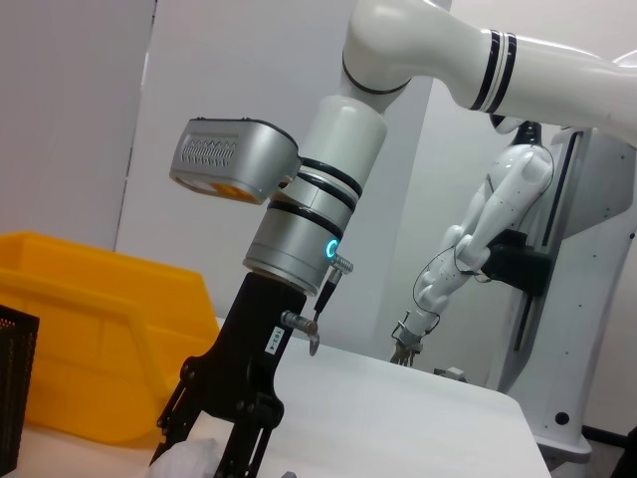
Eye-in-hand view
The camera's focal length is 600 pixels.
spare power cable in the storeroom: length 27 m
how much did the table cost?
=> can't tell from the photo
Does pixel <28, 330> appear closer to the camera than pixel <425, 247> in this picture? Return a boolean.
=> true
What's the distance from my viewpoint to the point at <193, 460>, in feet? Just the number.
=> 1.3
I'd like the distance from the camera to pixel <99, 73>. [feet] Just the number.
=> 2.5
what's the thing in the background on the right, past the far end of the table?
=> It's a white robot arm with a gripper, mounted on a tall stand.
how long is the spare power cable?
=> 27 m
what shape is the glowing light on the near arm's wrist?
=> a ring
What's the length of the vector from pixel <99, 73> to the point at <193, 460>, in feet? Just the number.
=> 1.8
